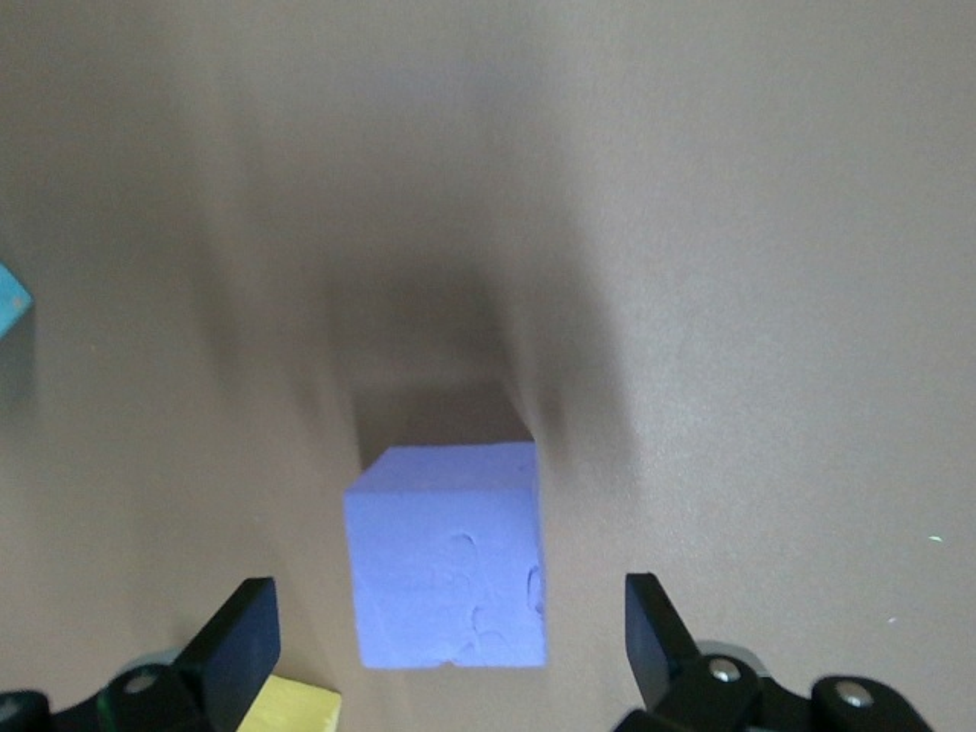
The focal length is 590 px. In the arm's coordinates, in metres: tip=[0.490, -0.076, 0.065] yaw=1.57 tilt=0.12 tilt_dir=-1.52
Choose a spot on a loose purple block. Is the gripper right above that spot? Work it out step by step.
Loose purple block: at (449, 574)
Going straight down, the gripper lands at: (457, 569)
Error right in the picture ≈ -0.003 m
Error up in the picture ≈ -0.001 m
Picture right, in the arm's axes = (cos(yaw), sin(yaw)) = (cos(1.57), sin(1.57)) = (0.001, 1.000)
Picture up, in the arm's axes = (-sin(yaw), cos(yaw)) = (-1.000, 0.001)
Move = error right × picture right + error up × picture up = -0.003 × (0.001, 1.000) + (-0.001) × (-1.000, 0.001) = (0.001, -0.003) m
Target = tip + move = (0.490, -0.076) + (0.001, -0.003) = (0.491, -0.079) m
Length of the move = √(0.001² + (-0.003)²) = 0.003 m
Lined up (within 0.02 m)? 0.003 < 0.02, so yes
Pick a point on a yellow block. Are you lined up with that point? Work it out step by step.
Yellow block: at (292, 709)
Going straight down, the gripper lands at: (457, 569)
Error right in the picture ≈ -0.075 m
Error up in the picture ≈ -0.081 m
Picture right, in the arm's axes = (cos(yaw), sin(yaw)) = (cos(1.57), sin(1.57)) = (0.001, 1.000)
Picture up, in the arm's axes = (-sin(yaw), cos(yaw)) = (-1.000, 0.001)
Move = error right × picture right + error up × picture up = -0.075 × (0.001, 1.000) + (-0.081) × (-1.000, 0.001) = (0.081, -0.075) m
Target = tip + move = (0.490, -0.076) + (0.081, -0.075) = (0.571, -0.151) m
Length of the move = √(0.081² + (-0.075)²) = 0.110 m
Lined up (within 0.02 m)? 0.110 ≥ 0.02, so no
